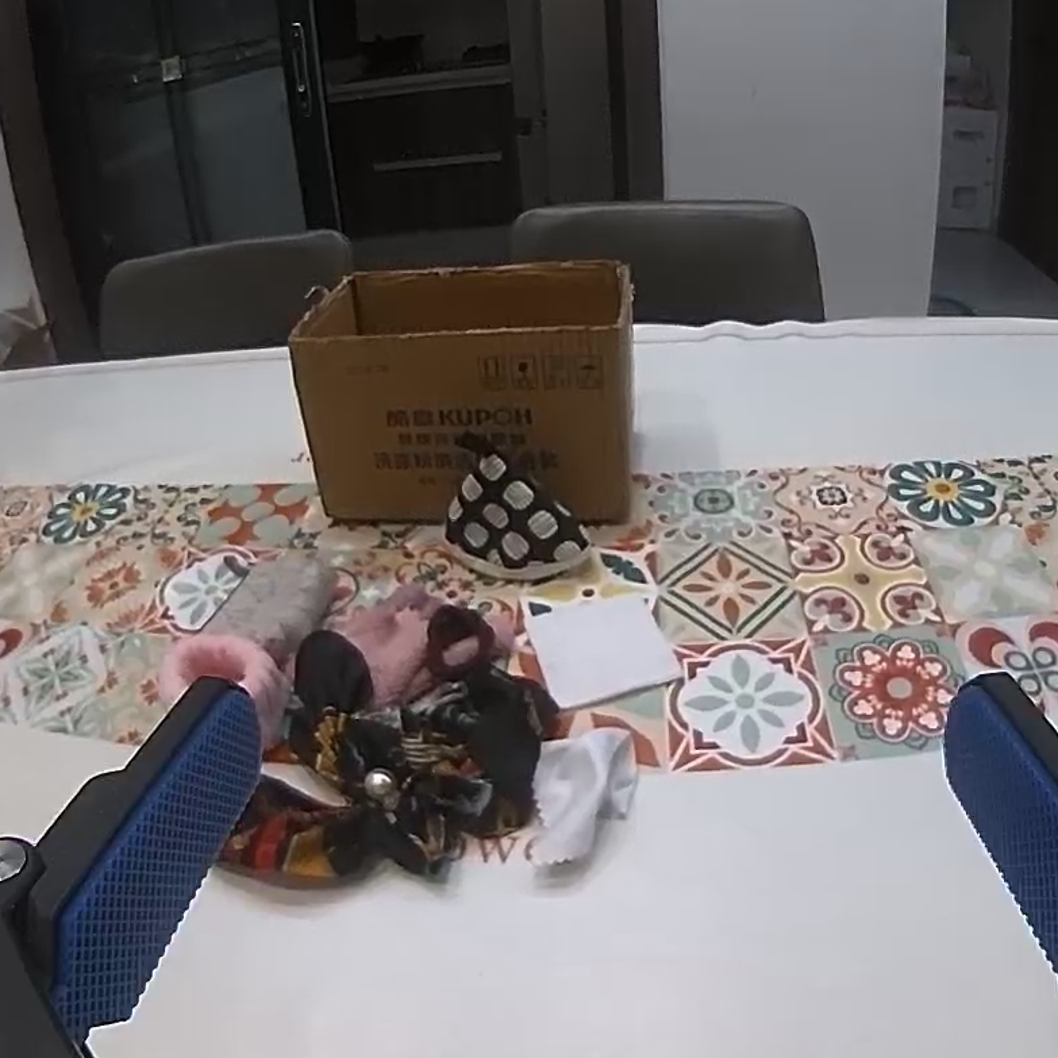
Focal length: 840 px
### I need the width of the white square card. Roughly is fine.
about 76 millimetres

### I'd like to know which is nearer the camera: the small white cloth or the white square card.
the small white cloth

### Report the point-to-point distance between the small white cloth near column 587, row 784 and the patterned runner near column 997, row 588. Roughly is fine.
about 308 millimetres

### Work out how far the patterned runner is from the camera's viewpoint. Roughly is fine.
about 506 millimetres

